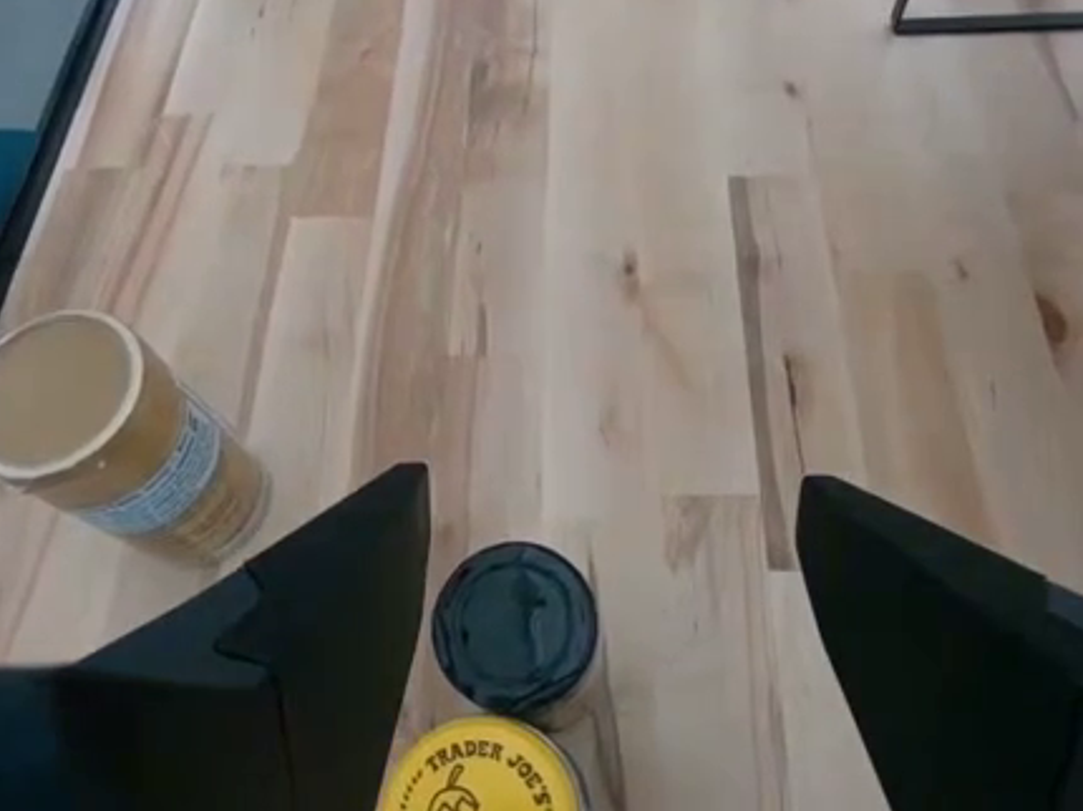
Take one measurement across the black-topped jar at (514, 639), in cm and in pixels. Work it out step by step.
True size ~ 4.3 cm
Opposite edges: (496, 713), (538, 547)
Size in the image = sqrt((538 - 496)**2 + (713 - 547)**2) = 171 px
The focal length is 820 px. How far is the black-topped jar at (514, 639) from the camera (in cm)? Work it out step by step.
Depth = focal length * true size / size in the image = 820 * 4.3 / 171 = 20.6 cm
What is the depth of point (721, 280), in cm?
38.2
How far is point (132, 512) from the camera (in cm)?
27.3
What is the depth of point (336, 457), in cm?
35.6
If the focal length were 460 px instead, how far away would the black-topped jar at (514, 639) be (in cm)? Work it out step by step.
Depth = focal length * true size / size in the image = 460 * 4.3 / 171 = 11.6 cm
